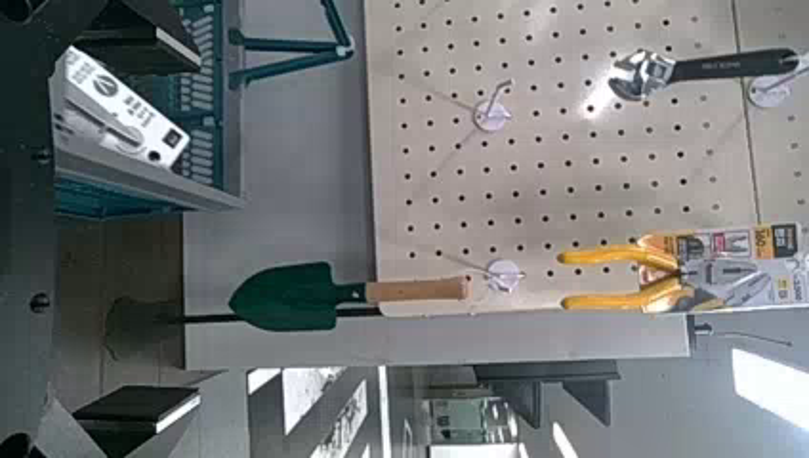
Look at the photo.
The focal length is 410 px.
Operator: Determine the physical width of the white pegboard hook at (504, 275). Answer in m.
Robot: 0.036m.
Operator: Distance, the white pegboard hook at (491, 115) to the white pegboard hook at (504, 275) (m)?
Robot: 0.176m.
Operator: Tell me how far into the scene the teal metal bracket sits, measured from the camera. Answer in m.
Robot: 0.379m.
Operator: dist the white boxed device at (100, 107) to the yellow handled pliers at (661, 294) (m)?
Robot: 0.478m.
